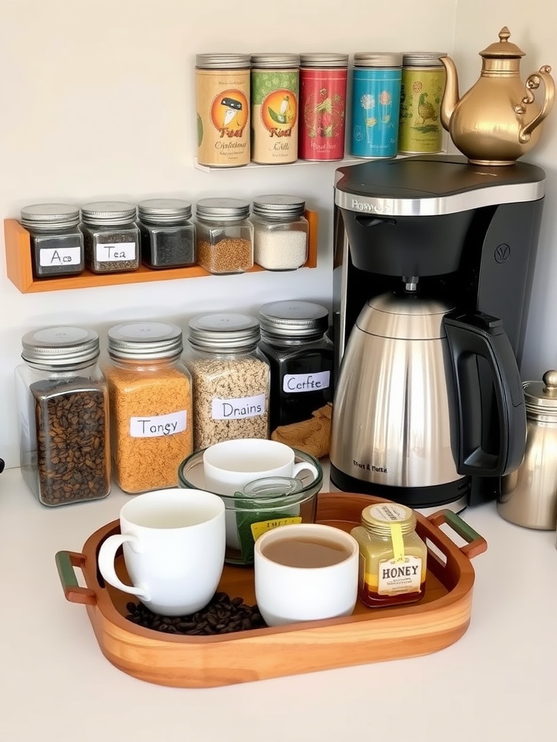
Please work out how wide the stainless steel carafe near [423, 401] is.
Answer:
0.19 m
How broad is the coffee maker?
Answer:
0.19 m
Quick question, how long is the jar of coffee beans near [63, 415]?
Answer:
0.19 m
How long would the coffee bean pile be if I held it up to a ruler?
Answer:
0.12 m
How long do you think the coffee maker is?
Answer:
0.36 m
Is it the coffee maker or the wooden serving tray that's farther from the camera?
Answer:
the coffee maker
